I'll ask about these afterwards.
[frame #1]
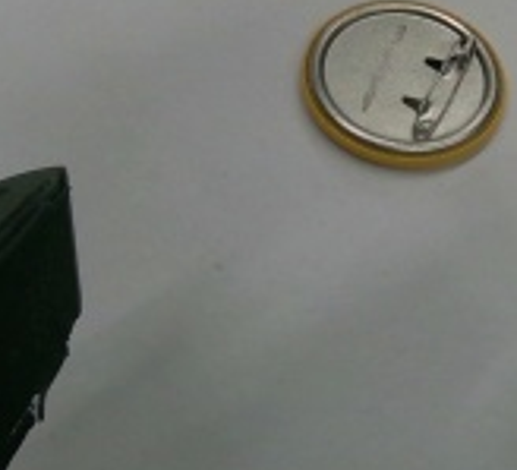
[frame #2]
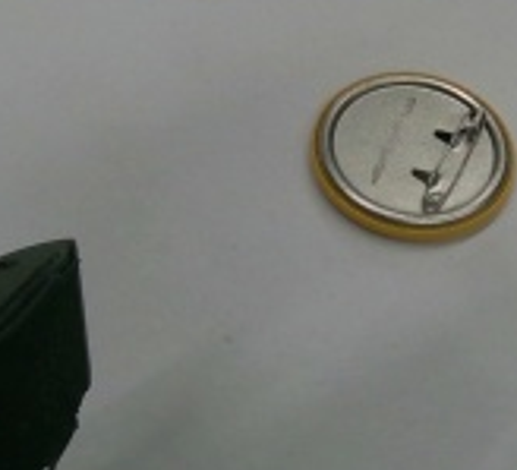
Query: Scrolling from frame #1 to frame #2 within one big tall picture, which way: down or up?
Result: up
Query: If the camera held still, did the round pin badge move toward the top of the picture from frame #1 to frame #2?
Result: no
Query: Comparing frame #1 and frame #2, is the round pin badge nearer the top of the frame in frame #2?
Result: no
